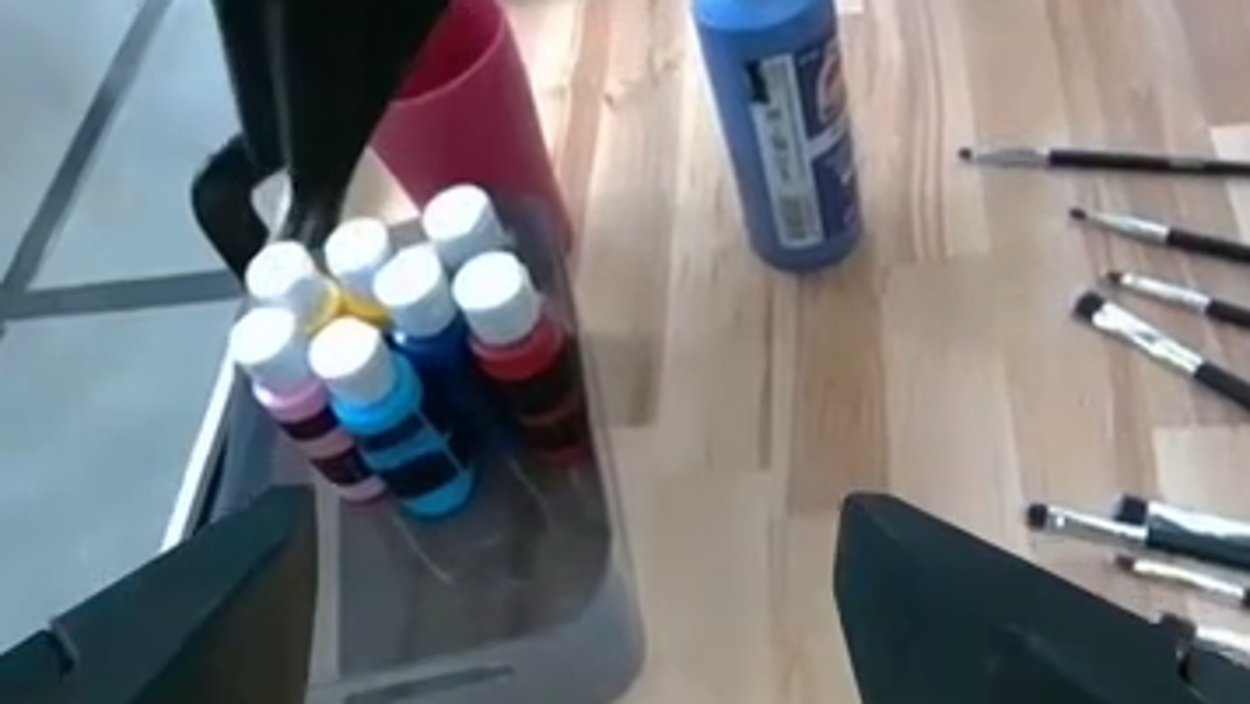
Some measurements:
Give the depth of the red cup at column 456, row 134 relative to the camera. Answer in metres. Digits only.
0.454
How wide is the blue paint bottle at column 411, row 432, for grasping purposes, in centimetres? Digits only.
3.5
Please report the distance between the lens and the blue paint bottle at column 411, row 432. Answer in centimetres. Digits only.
43.8
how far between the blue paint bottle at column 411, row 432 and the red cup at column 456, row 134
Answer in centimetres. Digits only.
12.0
